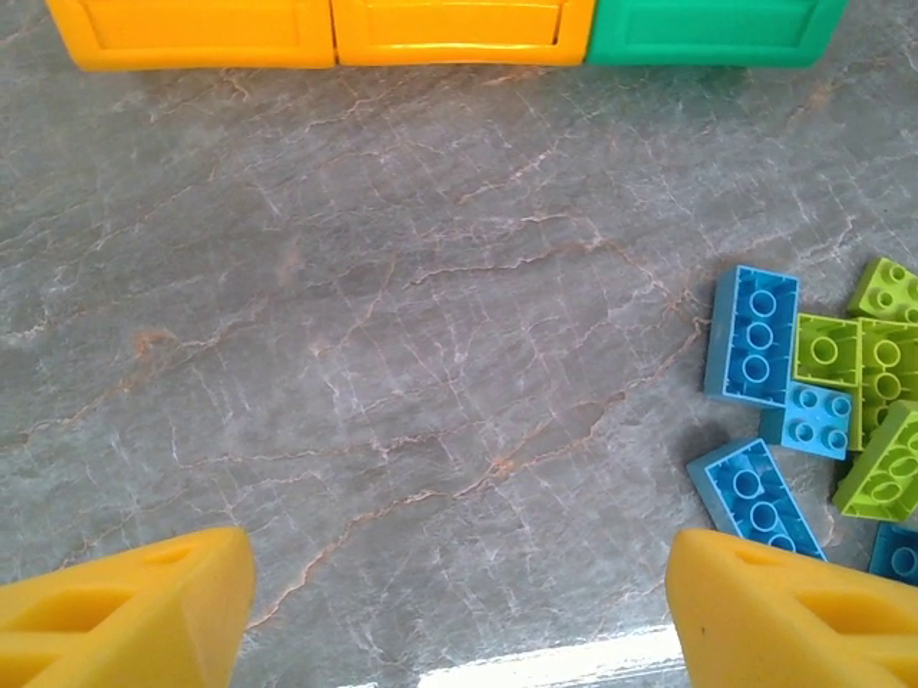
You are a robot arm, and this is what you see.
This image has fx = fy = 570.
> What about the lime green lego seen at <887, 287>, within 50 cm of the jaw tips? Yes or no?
Yes
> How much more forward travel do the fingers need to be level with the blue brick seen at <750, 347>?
About 17.3 cm
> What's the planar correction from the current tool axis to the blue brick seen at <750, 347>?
Right by 13.8 cm, down by 4.5 cm
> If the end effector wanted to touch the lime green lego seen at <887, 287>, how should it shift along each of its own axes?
Right by 22.1 cm, down by 2.7 cm, forward by 20.8 cm
